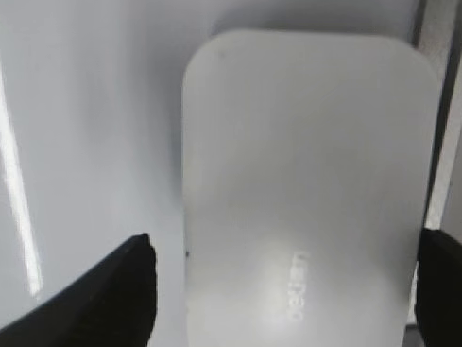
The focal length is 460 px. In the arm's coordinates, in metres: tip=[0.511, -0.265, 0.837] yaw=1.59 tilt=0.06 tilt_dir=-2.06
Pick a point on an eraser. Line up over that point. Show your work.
Eraser: pixel (306, 194)
Going straight down, the gripper lands at: (284, 264)
Gap right in the image ≈ 0.005 m
Gap up in the image ≈ 0.019 m
Image right, in the arm's axes = (cos(yaw), sin(yaw)) = (cos(1.59), sin(1.59)) = (-0.019, 1.000)
Image up, in the arm's axes = (-sin(yaw), cos(yaw)) = (-1.000, -0.019)
Move = gap right × image right + gap up × image up = 0.005 × (-0.019, 1.000) + 0.019 × (-1.000, -0.019) = (-0.019, 0.005) m
New position = tip + move = (0.511, -0.265) + (-0.019, 0.005) = (0.492, -0.260) m
Distance to move = √((-0.019)² + 0.005²) = 0.01965 m
Already lined up (within 0.02 m)? 0.01965 < 0.02, so yes
